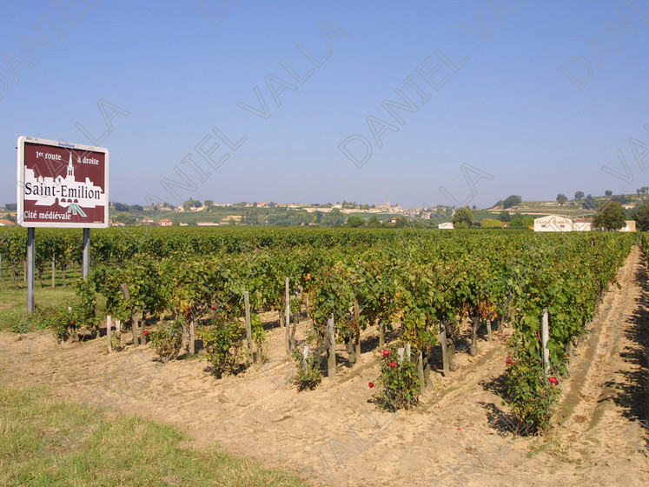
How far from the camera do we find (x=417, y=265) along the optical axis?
31.2 feet

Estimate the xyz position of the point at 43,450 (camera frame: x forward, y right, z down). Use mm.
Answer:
(5661, -3240, 2387)

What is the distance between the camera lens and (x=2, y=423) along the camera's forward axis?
6.20m

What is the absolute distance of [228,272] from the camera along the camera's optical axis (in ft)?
32.1

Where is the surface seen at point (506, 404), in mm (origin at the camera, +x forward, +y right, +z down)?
(6518, 2480, 2202)

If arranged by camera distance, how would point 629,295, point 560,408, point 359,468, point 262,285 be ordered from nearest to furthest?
point 359,468
point 560,408
point 262,285
point 629,295

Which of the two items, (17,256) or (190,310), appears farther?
(17,256)

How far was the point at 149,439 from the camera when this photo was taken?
5941 millimetres

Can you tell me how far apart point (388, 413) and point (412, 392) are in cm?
45

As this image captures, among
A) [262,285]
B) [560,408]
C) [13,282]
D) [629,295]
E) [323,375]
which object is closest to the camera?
[560,408]

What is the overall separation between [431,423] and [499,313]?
4.73 m

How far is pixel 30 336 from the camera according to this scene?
40.7ft

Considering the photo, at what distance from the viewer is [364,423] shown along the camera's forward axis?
6577 mm

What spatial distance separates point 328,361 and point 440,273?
98.9 inches

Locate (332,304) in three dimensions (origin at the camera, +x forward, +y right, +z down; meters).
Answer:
(8.76, 0.15, 1.12)

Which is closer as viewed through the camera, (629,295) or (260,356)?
(260,356)

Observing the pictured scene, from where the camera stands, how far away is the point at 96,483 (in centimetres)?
485

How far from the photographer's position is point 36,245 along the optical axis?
69.7ft

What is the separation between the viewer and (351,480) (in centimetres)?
512

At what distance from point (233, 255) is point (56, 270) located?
20395mm

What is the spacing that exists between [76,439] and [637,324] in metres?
13.5

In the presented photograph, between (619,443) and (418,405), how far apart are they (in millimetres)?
2577
